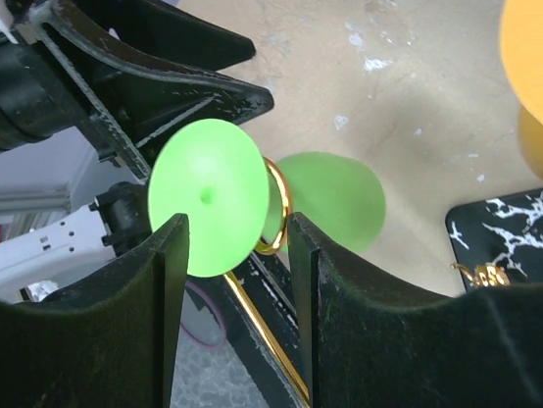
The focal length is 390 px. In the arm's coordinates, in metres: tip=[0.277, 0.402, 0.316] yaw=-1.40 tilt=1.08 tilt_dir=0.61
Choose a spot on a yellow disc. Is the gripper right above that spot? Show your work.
Yellow disc: pixel (523, 21)
Spot straight below the gripper: (253, 217)
Offset right in the picture: about 0.091 m
Offset up in the picture: about 0.058 m
Picture right, in the arm's axes = (cos(yaw), sin(yaw)) = (cos(-1.40), sin(-1.40)) = (0.170, -0.985)
Picture up, in the arm's axes = (-sin(yaw), cos(yaw)) = (0.985, 0.170)
Move = offset right * picture right + offset up * picture up = 0.091 * (0.170, -0.985) + 0.058 * (0.985, 0.170) = (0.073, -0.080) m
Target = tip + move = (0.277, 0.402) + (0.073, -0.080) = (0.350, 0.322) m
Length of the move = sqrt(0.073^2 + (-0.080)^2) = 0.108 m
Lined up (within 0.02 m)? 0.108 >= 0.02, so no
